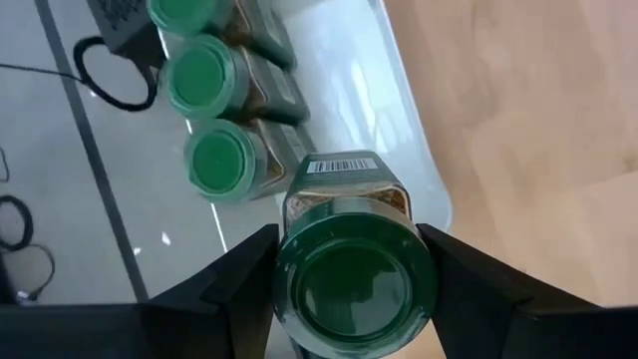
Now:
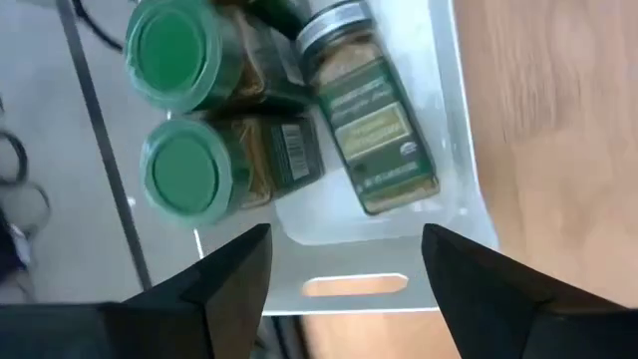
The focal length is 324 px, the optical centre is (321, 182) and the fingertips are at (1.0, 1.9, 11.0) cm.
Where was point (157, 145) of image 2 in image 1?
[194, 147]
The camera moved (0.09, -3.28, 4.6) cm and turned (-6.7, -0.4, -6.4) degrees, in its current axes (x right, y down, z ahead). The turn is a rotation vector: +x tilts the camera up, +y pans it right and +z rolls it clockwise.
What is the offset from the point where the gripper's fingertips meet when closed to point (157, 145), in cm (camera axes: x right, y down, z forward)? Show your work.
Match in image 1: (194, 147)
Lens distortion: small
Without the rotation = (194, 147) rotated by (6.7, 0.4, 6.4) degrees = (201, 94)
Shift in y = 94 − 145 = -51 px
Pixels from centre = 94 − 182 = -88 px
Depth = (focal length × move down − pixels from centre × move ahead) / shift = (324 × (-3.28) − (-88) × 4.6) / (-51) = (-1062.72 − (-404.8)) / (-51) = -657.92 / (-51) = 12.9 cm
Right of the camera = (x − centre x) × depth / focal length = (157 − 321) × 12.9 / 324 = -6.5 cm
Down from the camera = (y − centre y) × depth / focal length = (145 − 182) × 12.9 / 324 = -1.5 cm
Offset = (right, down, depth) − fingertips = (-6.5, -1.5, 12.9) − (1.0, 1.9, 11.0) = (-7.5, -3.4, 1.9) cm
Between the fingers? no
